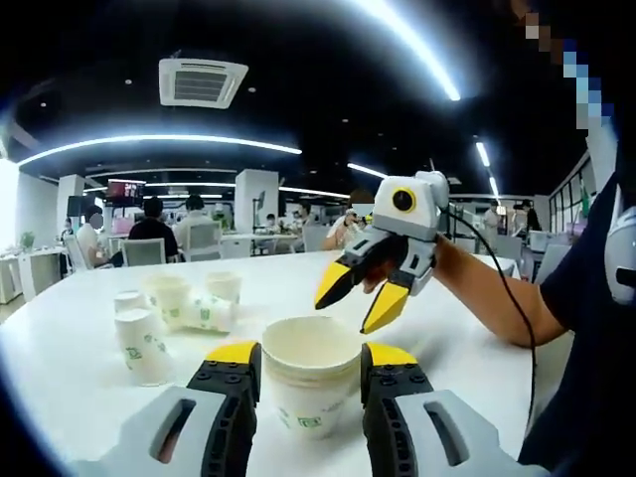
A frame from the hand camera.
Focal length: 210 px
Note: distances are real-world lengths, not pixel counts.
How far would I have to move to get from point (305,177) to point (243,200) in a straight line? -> I'd say 64.3in.
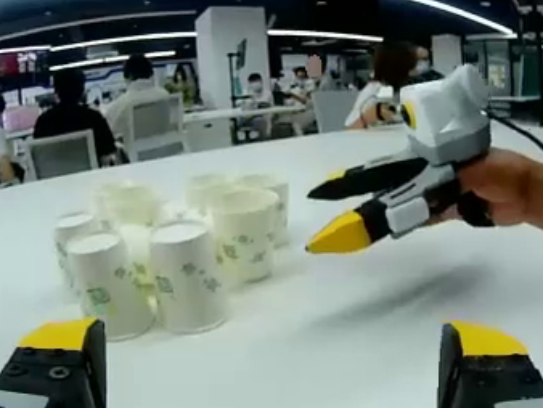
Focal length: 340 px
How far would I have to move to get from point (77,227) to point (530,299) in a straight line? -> I'd say 17.3in.
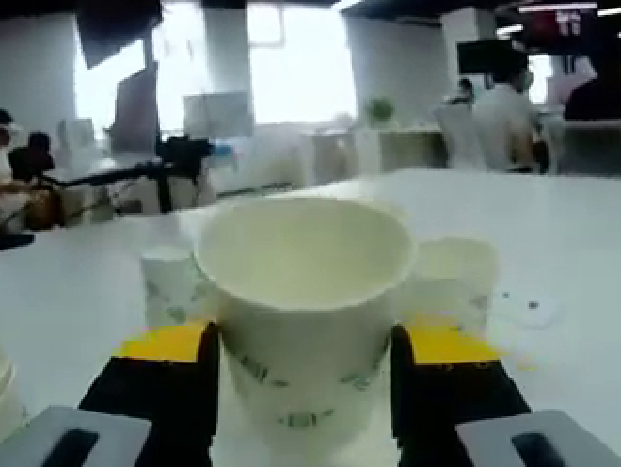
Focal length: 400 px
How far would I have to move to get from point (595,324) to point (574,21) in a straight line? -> I'd say 116.1in.
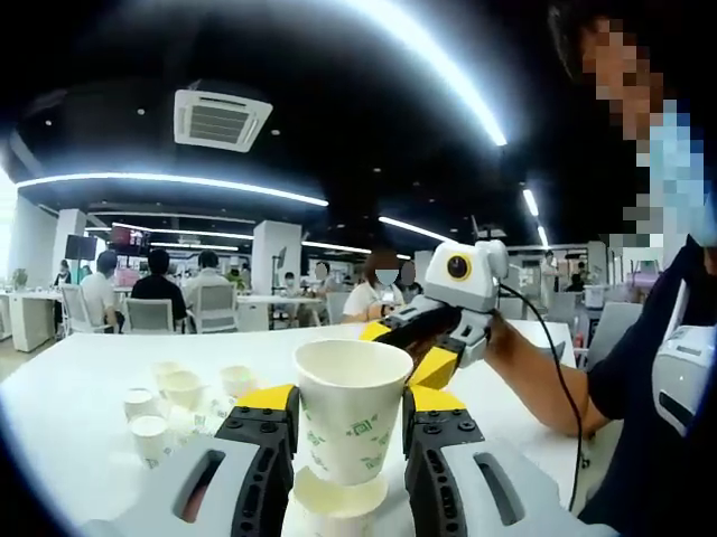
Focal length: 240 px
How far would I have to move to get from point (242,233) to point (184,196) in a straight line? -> I'd say 71.2in.
